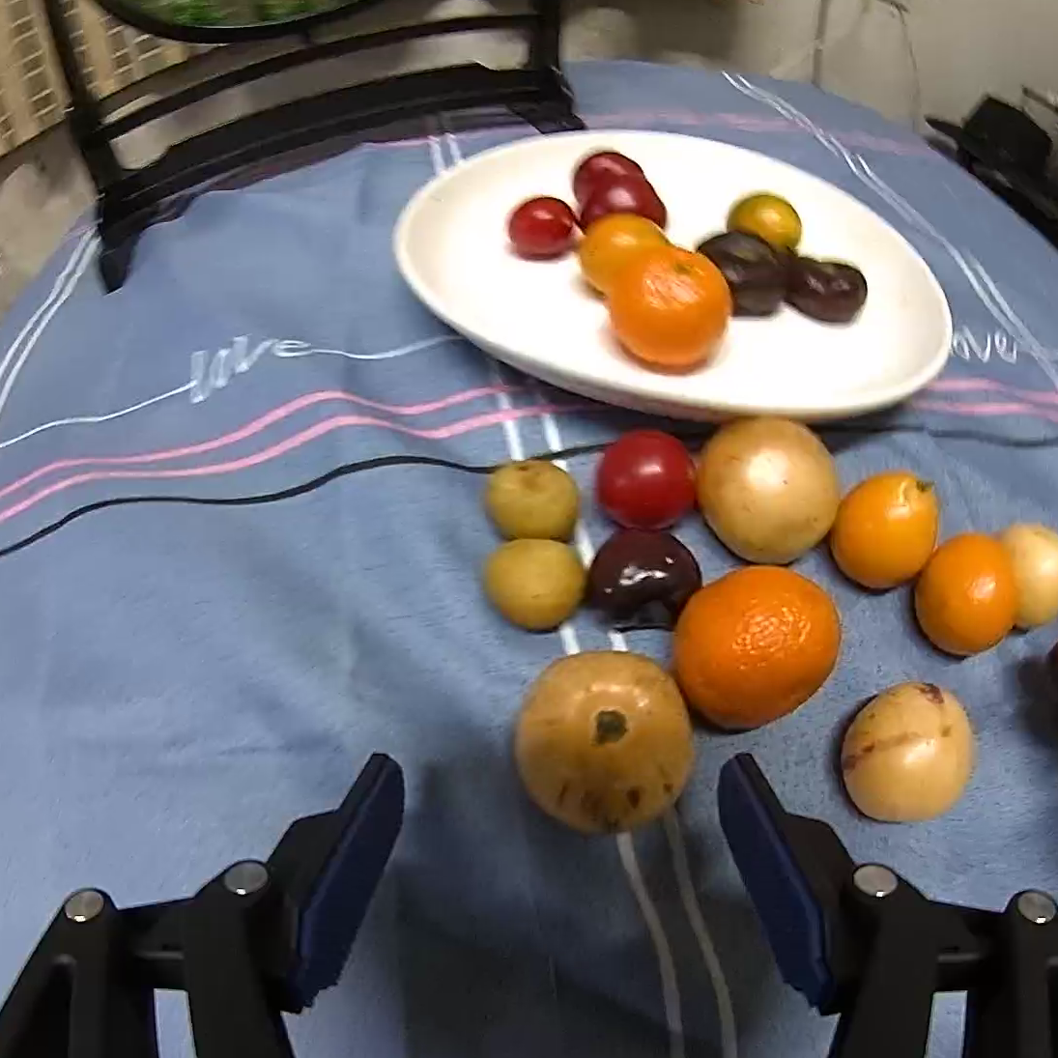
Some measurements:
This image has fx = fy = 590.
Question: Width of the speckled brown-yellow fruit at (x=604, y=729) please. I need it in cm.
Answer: The span of the speckled brown-yellow fruit at (x=604, y=729) from edge to edge is 4 cm.

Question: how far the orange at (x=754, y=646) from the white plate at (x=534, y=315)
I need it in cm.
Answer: Measured in 3D, the distance from the orange at (x=754, y=646) to the white plate at (x=534, y=315) is 17 cm.

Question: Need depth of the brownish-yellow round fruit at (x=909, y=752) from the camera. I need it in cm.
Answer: The brownish-yellow round fruit at (x=909, y=752) sits 13 cm from the camera.

